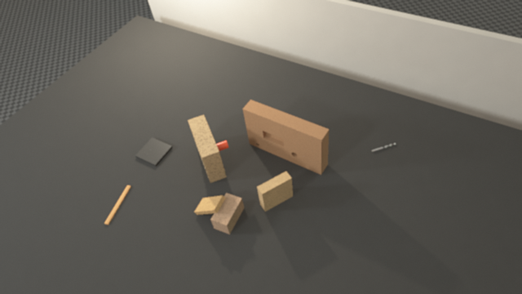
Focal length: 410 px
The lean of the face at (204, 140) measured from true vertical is 90°.
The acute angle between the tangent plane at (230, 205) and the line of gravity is 90°.
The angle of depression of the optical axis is 50°.
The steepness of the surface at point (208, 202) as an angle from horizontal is 37°.
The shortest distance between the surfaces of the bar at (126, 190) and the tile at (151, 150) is 8 cm.
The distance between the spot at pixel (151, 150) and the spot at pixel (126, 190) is 13 cm.
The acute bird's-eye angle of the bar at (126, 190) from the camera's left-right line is 72°.
